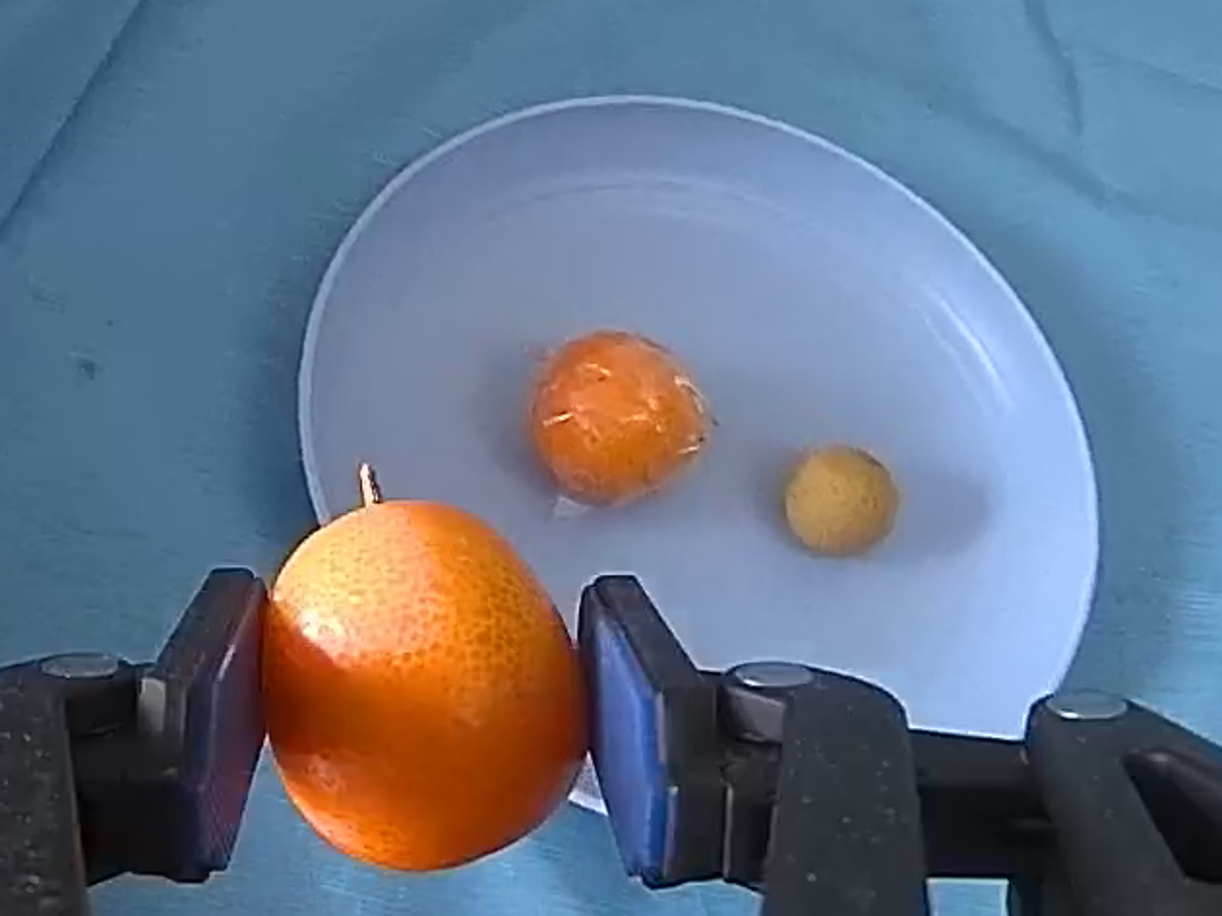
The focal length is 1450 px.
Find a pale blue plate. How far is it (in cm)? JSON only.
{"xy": [862, 202], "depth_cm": 37.8}
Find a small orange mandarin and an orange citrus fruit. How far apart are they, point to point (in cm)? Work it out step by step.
Small orange mandarin: at (614, 415), depth ~ 31.3 cm
Orange citrus fruit: at (421, 680), depth ~ 12.5 cm
Gap across the image ~ 4.1 cm
Depth gap = 31.3 - 12.5 = 18.8 cm
Total distance = sqrt(gap across the image**2 + depth gap**2) = sqrt(4.1**2 + 18.8**2) = 19.2 cm
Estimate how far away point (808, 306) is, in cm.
37.1
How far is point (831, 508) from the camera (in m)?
0.323
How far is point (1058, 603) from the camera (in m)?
0.316
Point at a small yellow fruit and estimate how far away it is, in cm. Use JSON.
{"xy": [843, 502], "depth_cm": 32.3}
